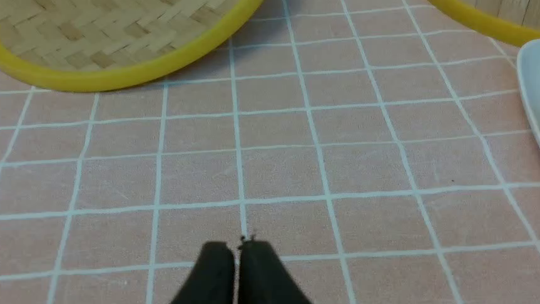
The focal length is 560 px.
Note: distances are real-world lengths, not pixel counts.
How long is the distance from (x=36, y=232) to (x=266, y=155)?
5.31 inches

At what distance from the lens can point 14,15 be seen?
41.5 centimetres

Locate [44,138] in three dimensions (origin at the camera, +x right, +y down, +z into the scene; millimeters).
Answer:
(-139, -8, 340)

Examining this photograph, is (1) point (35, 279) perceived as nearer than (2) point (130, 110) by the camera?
Yes

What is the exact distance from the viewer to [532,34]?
0.416 metres

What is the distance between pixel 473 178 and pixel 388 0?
0.205m

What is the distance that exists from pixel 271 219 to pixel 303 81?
0.417ft

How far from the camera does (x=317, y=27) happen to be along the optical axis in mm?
443

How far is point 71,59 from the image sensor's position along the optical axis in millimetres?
389

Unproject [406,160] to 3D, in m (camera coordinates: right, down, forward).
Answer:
(0.079, 0.005, 0.337)

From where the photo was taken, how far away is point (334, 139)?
349 mm

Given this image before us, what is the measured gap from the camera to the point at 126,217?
297 mm

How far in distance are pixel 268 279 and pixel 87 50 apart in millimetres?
338

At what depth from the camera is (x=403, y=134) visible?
1.163ft

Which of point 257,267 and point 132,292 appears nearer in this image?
point 257,267

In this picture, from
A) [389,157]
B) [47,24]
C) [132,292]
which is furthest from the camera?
[47,24]

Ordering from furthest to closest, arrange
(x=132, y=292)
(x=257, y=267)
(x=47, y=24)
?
(x=47, y=24), (x=132, y=292), (x=257, y=267)

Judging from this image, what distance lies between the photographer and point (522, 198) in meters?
0.318

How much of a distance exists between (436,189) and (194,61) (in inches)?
7.43

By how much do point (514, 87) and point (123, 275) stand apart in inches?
11.08

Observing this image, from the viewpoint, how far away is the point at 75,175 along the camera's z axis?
0.318 metres

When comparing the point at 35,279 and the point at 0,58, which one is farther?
the point at 0,58

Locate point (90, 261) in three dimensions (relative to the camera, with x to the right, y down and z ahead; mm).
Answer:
(-89, 54, 276)
